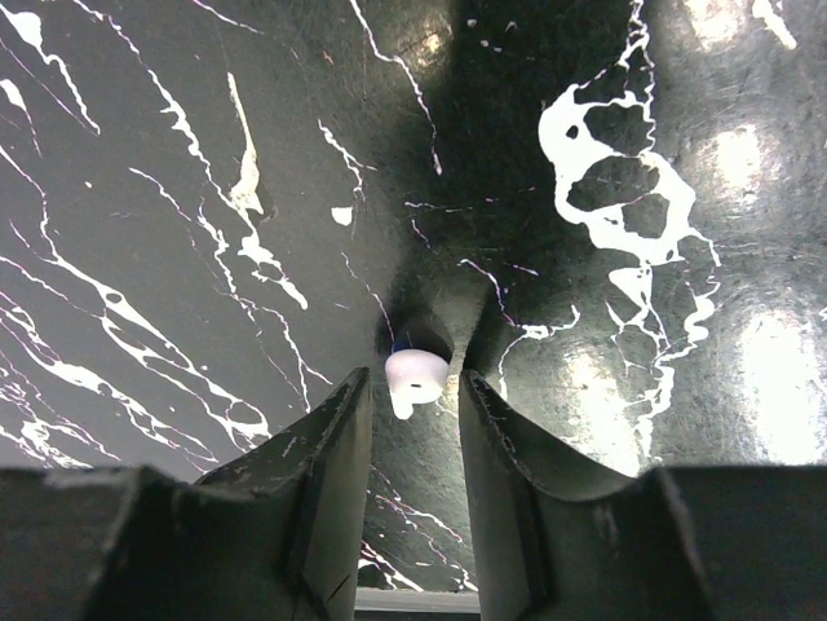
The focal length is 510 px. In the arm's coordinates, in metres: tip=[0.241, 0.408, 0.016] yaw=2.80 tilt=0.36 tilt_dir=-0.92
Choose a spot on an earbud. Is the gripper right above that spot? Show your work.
Earbud: at (416, 370)
Where the gripper would land: (412, 382)
Gap right in the image ≈ 0.002 m
Gap up in the image ≈ 0.008 m
Image right, in the arm's axes = (cos(yaw), sin(yaw)) = (cos(2.80), sin(2.80)) = (-0.942, 0.335)
Image up, in the arm's axes = (-sin(yaw), cos(yaw)) = (-0.335, -0.942)
Move = gap right × image right + gap up × image up = 0.002 × (-0.942, 0.335) + 0.008 × (-0.335, -0.942) = (-0.005, -0.007) m
Goal = tip + move = (0.241, 0.408) + (-0.005, -0.007) = (0.236, 0.401) m
Length of the move = √((-0.005)² + (-0.007)²) = 0.009 m
Lined up (within 0.02 m)? 0.009 < 0.02, so yes
